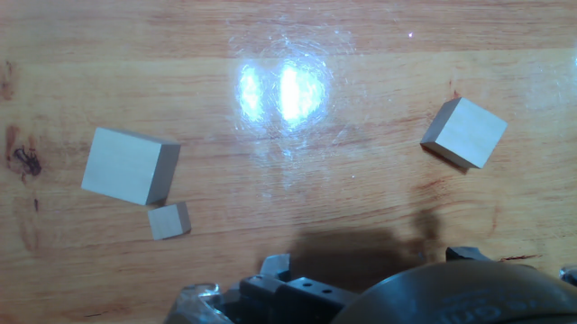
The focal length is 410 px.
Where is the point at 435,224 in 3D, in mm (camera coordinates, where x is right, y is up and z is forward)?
(147, -63, 427)

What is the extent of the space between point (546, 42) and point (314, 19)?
24.1 cm

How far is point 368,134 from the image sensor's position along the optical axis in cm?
42.5

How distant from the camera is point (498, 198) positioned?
0.43 m

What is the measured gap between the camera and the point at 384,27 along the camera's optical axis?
42.2 centimetres

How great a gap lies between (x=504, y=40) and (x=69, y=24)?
448mm

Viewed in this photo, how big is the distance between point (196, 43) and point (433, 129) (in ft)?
0.84

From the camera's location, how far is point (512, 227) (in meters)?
0.43

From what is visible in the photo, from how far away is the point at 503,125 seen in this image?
37.6 centimetres

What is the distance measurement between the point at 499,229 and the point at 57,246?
462mm

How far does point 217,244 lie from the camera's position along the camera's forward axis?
429 millimetres

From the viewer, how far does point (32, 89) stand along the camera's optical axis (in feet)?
1.40

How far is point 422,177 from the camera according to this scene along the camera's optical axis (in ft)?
1.40

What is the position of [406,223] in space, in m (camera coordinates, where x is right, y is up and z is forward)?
(0.117, -0.062, 0.427)

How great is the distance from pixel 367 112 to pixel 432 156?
0.08 meters

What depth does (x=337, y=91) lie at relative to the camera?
424mm

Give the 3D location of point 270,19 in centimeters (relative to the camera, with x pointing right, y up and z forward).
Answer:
(-2.4, 15.0, 42.2)

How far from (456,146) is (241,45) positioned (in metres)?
0.23
